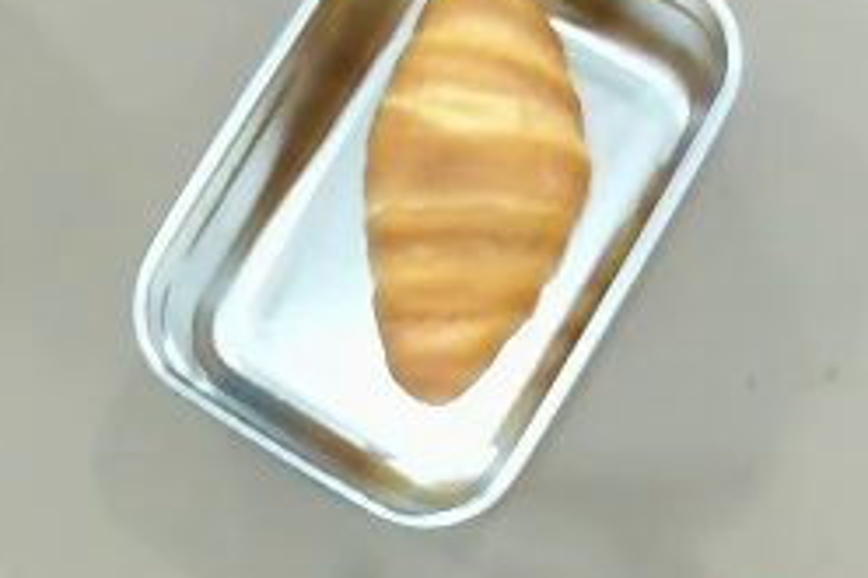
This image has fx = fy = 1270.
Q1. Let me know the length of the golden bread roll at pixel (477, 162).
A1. 4.9in

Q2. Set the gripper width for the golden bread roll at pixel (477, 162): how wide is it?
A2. 2.6in

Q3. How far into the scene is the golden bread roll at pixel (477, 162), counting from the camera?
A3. 14.6in

